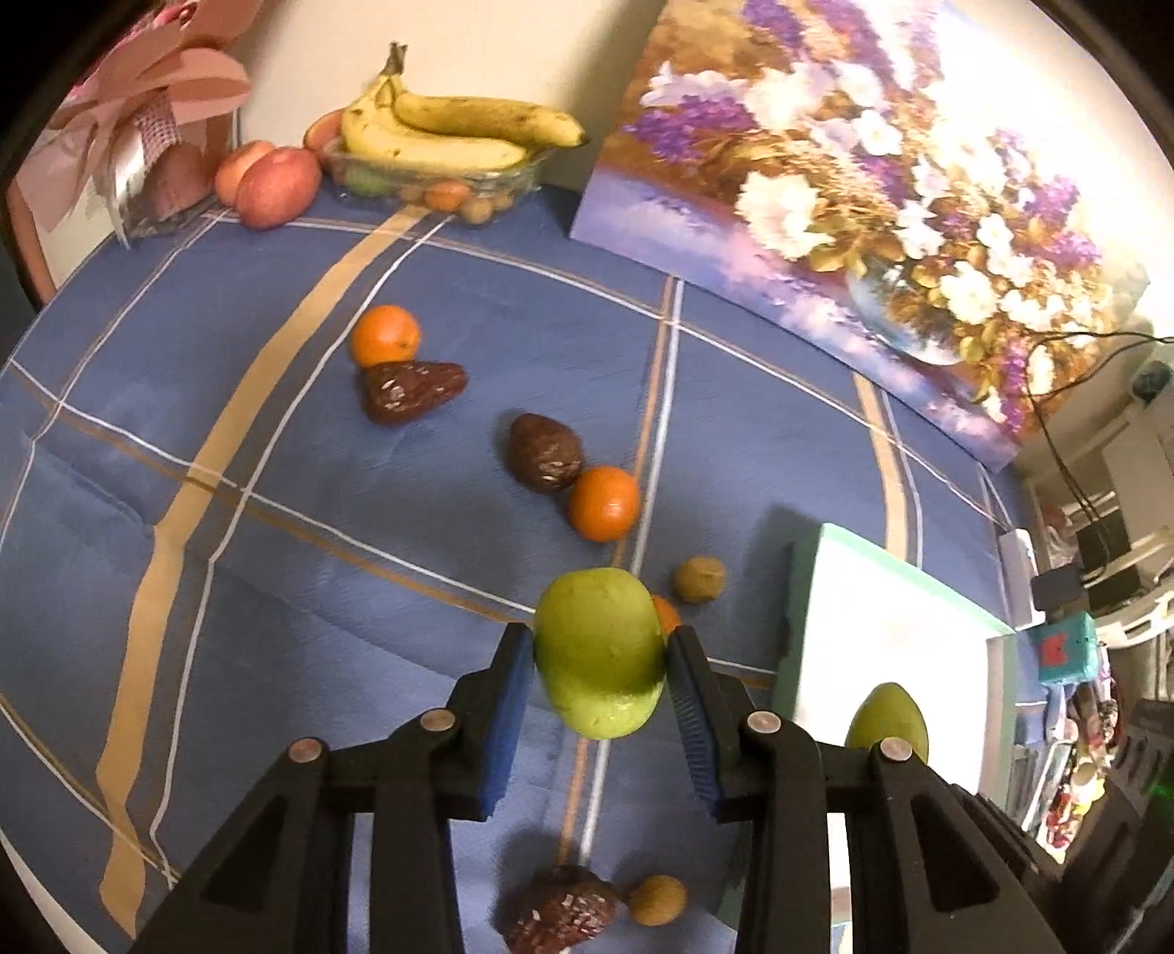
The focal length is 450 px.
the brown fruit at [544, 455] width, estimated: 3.6 cm
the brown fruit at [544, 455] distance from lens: 20.4 cm
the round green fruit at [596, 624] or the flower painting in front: The round green fruit
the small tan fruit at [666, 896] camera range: 14.3 cm
